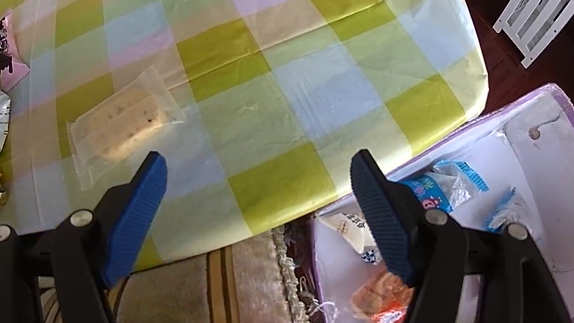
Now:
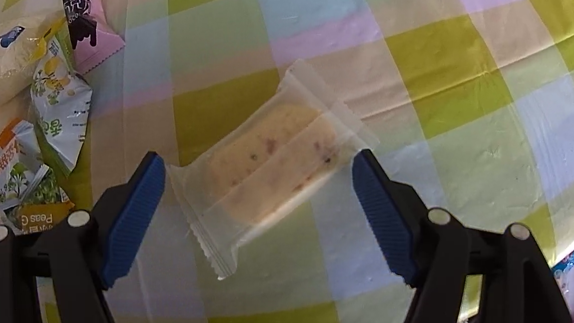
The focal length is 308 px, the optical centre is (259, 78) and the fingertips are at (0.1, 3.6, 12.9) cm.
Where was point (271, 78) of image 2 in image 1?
[108, 78]
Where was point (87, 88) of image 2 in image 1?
[7, 97]
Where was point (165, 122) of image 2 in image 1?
[51, 112]
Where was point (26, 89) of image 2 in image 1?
out of view
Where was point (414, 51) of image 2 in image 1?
[194, 49]
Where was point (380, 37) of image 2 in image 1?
[173, 43]
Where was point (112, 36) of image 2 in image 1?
[22, 65]
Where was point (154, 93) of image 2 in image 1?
[46, 97]
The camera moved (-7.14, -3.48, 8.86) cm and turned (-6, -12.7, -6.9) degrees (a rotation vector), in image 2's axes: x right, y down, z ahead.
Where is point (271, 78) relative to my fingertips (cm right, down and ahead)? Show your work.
Match in image 1: (108, 78)
Lens distortion: too large to triangulate
Estimated depth ≈ 15.0 cm
Right of the camera = (x - centre x) · depth / focal length = (271 - 259) · 15.0 / 308 = 0.6 cm
Down from the camera = (y - centre y) · depth / focal length = (78 - 78) · 15.0 / 308 = 0.0 cm
From the fingertips = (right, down, depth) - fingertips = (0.6, 0.0, 15.0) - (0.1, 3.6, 12.9) = (0.5, -3.6, 2.1) cm
Would closing now pinch that exact spot? no
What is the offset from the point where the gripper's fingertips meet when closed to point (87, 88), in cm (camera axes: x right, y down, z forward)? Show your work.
Match in image 1: (7, 97)
Lens distortion: too large to triangulate
Estimated depth ≈ 14.4 cm
Right of the camera ≈ -9.0 cm
Down from the camera ≈ 0.6 cm
From the fingertips = (right, down, depth) - fingertips = (-9.0, 0.6, 14.4) - (0.1, 3.6, 12.9) = (-9.1, -3.0, 1.5) cm
Would closing now pinch that exact spot? no
